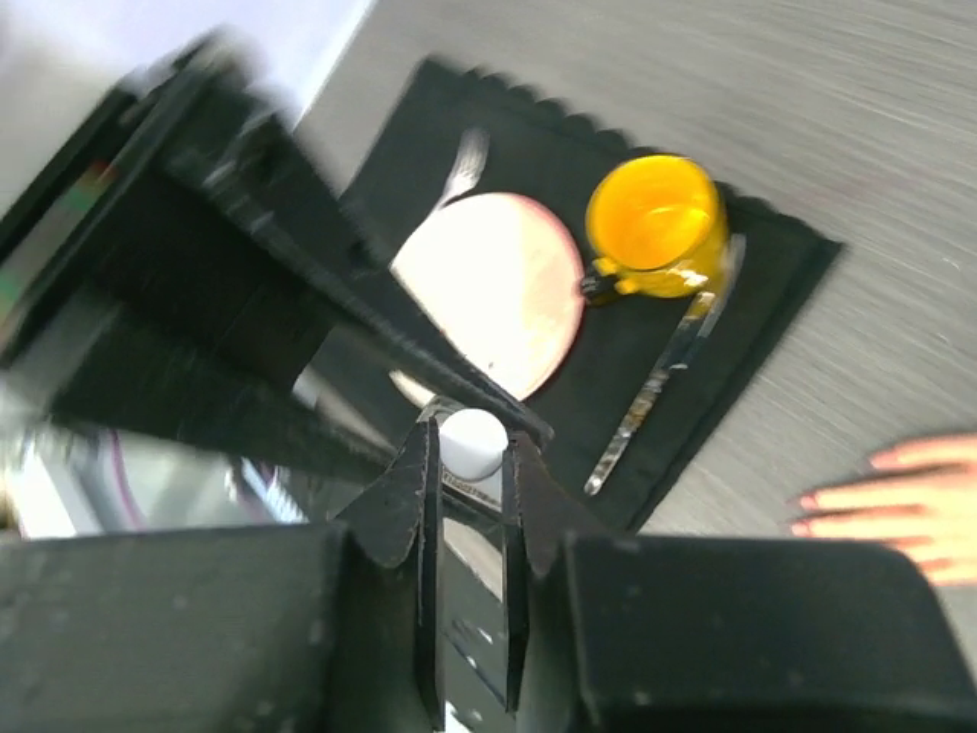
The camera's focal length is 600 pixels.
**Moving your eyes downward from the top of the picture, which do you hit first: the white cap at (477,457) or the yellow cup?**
the yellow cup

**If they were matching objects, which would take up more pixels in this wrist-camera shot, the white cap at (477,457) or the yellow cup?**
the white cap

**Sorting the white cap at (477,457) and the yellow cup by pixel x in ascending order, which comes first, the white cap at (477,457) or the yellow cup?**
the white cap

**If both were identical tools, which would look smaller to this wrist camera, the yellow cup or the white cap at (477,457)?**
the yellow cup

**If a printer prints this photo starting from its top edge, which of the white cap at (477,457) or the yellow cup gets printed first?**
the yellow cup

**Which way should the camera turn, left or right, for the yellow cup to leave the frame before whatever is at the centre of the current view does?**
left

